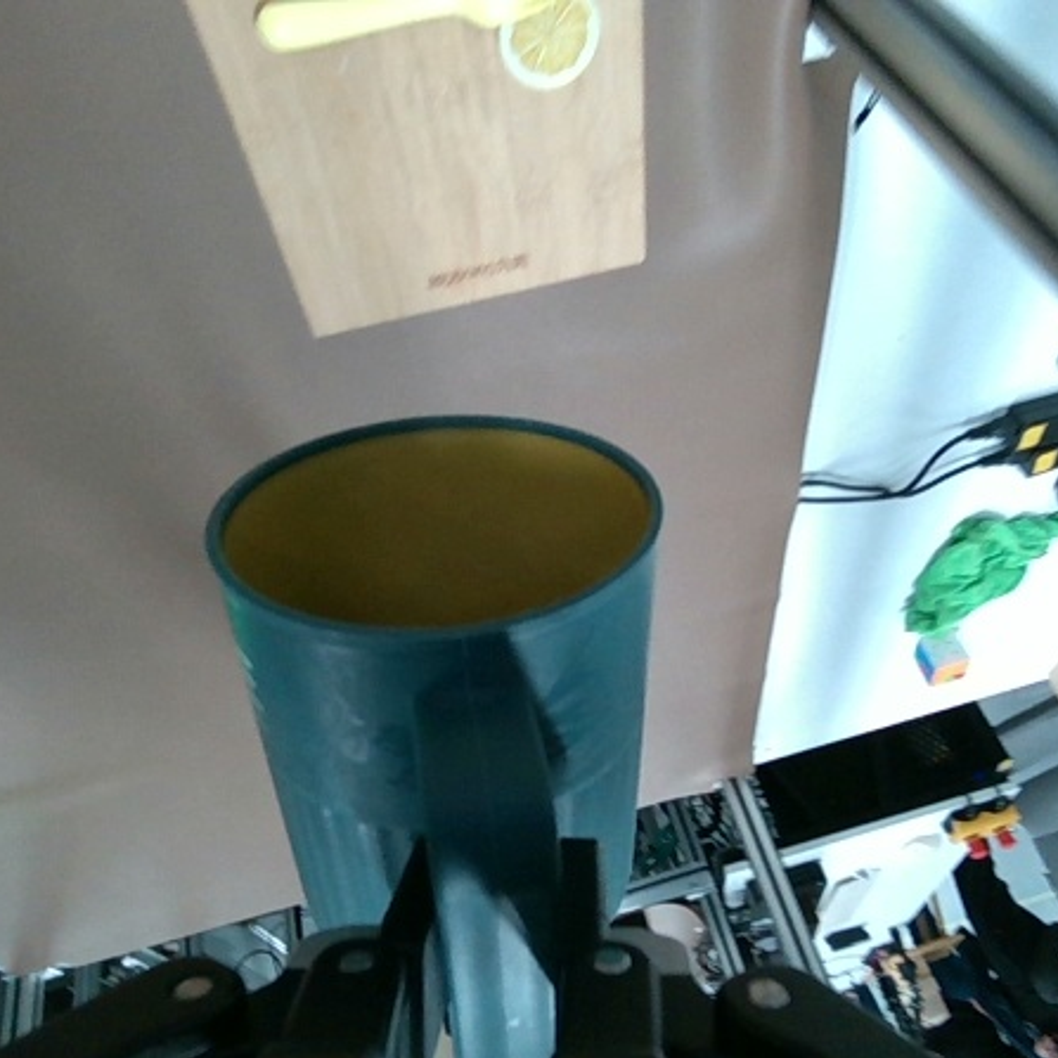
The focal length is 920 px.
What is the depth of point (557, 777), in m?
0.150
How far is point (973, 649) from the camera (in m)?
1.381
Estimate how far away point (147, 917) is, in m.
1.369
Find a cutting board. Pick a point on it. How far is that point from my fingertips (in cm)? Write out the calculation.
Where the fingertips would meet: pixel (505, 925), depth: about 16.4 cm
Cutting board: pixel (427, 183), depth: about 55.9 cm
Forward = object depth - fingertip depth = 55.9 - 16.4 = 39.5 cm
Right of the fingertips: about -7.3 cm
Down from the fingertips: about -30.4 cm
Total distance = sqrt(forward^2 + right^2 + down^2) = sqrt(39.5^2 + (-7.3)^2 + (-30.4)^2) = 50.4 cm
